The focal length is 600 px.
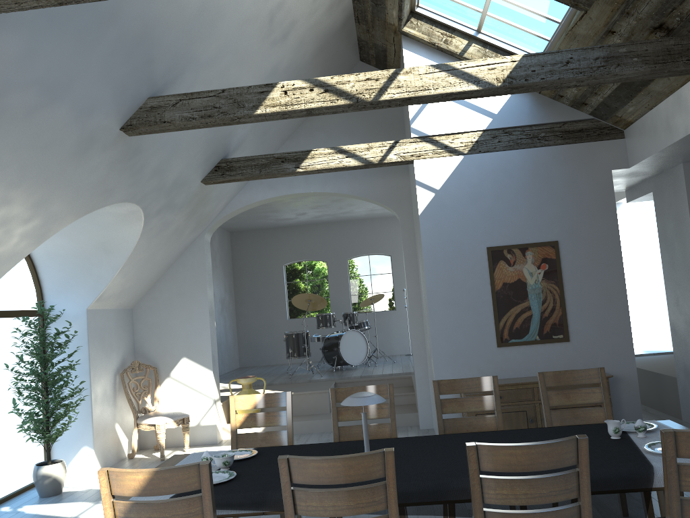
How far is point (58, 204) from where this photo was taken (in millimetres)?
4714

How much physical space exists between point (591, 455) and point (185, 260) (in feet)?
19.6

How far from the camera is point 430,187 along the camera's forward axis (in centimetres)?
638

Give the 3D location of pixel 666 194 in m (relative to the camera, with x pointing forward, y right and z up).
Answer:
(6.60, 3.55, 0.71)

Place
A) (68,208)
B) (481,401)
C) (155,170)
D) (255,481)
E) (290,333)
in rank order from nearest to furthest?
(255,481) → (481,401) → (68,208) → (155,170) → (290,333)

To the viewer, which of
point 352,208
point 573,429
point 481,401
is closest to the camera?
point 573,429

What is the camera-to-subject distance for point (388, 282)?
12.9m

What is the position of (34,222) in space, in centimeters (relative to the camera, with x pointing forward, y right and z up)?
(463, -241, 28)

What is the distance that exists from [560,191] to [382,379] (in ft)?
13.7

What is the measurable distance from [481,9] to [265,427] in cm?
560

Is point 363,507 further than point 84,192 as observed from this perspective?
No

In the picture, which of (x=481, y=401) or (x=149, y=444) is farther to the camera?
(x=149, y=444)

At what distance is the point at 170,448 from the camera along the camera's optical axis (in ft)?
25.0

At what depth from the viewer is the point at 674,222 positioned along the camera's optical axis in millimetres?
6488

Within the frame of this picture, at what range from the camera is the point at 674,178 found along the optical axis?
6.38 meters

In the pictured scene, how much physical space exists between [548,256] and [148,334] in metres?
5.04

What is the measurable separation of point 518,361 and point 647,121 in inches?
105

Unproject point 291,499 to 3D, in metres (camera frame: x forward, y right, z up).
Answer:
(2.39, -0.21, -0.96)

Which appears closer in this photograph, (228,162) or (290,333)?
(228,162)

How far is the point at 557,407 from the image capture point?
5780 millimetres

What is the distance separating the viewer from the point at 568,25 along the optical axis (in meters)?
5.30

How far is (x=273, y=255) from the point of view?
1299 cm

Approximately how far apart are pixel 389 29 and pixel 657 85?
2797 millimetres
